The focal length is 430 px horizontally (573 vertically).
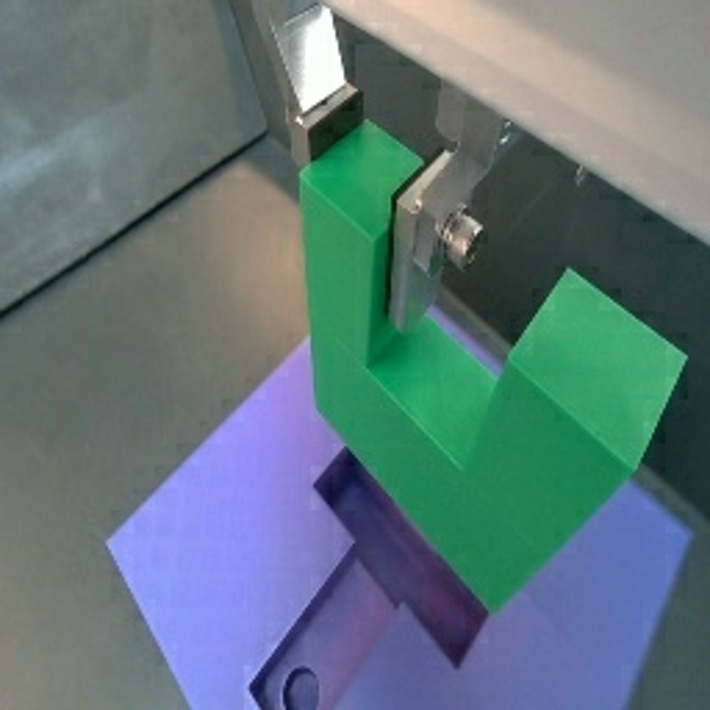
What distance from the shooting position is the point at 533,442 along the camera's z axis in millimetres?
111

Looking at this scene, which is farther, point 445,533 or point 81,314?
point 81,314

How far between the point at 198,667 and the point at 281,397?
0.120 m

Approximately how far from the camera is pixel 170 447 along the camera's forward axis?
322 mm

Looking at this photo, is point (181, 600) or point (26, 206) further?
point (26, 206)

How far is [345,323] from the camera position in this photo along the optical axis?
0.153m

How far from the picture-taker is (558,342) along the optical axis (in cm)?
10.5

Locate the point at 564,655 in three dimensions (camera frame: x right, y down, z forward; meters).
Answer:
(0.107, 0.111, 0.211)

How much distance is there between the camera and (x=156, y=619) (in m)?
0.219

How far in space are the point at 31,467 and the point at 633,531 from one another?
39.9cm

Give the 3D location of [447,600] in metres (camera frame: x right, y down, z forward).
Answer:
(0.061, 0.111, 0.260)

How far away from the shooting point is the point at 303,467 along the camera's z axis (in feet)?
0.843

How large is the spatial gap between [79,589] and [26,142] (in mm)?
301

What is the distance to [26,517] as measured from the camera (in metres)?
0.298

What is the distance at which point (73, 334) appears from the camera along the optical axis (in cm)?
37.0

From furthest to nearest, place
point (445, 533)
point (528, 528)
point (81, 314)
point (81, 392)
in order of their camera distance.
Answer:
point (81, 314)
point (81, 392)
point (445, 533)
point (528, 528)

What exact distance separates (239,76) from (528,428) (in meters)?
0.474

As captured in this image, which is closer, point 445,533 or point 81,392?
point 445,533

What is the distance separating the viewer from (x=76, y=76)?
15.92 inches

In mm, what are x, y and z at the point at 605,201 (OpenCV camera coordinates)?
(166, -74, 275)

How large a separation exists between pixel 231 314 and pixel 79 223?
167 mm

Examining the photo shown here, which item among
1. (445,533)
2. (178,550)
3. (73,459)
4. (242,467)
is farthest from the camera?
(73,459)

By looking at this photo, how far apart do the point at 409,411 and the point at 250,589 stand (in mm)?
129
